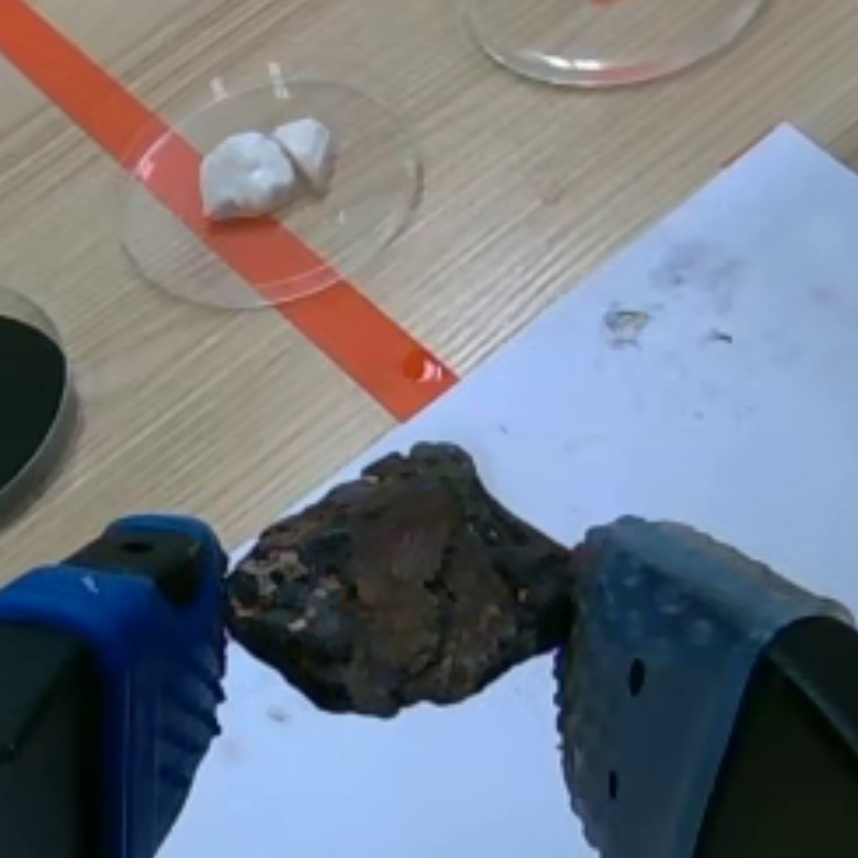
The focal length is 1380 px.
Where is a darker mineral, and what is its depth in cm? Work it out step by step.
Position in the image: (404, 590)
Edge pixels: (337, 490), (464, 696)
Apparent span = √((464 − 337)² + (696 − 490)²) = 242 px
True span ≈ 2.5 cm
Depth = focal length × true span ÷ apparent span = 1380 × 2.5 ÷ 242 = 14.3 cm
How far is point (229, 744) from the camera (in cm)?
32.2
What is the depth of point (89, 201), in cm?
42.6
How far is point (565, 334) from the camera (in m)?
0.36
